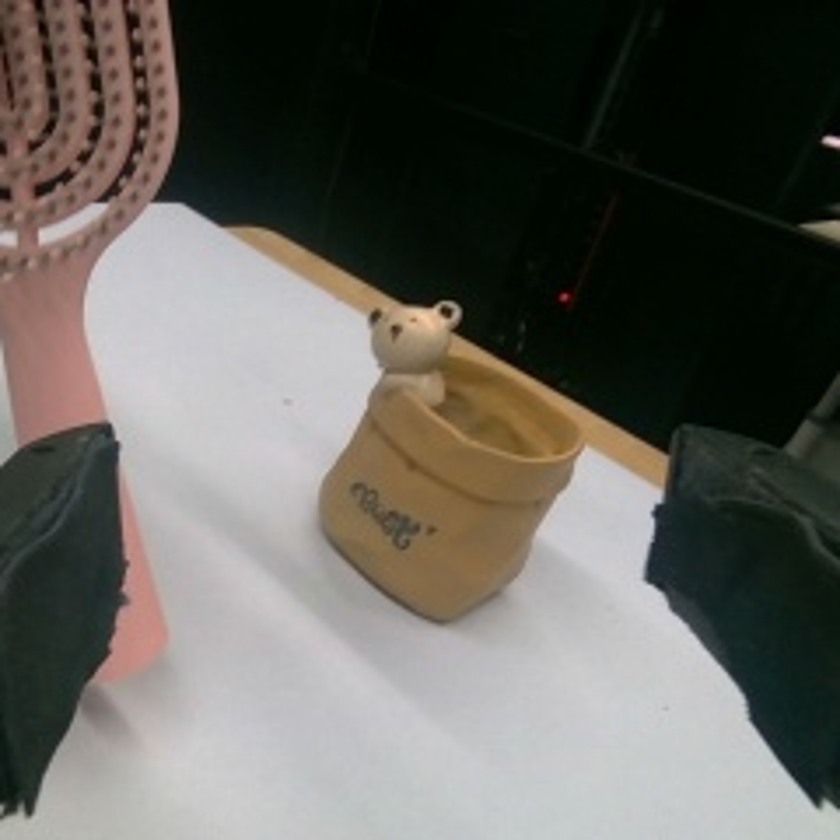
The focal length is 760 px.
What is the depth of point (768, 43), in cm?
133.3
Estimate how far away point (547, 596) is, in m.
0.32
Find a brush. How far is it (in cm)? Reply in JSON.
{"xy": [29, 264], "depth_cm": 18.2}
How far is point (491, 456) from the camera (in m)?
0.25
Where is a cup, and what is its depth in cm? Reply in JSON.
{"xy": [442, 488], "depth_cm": 26.0}
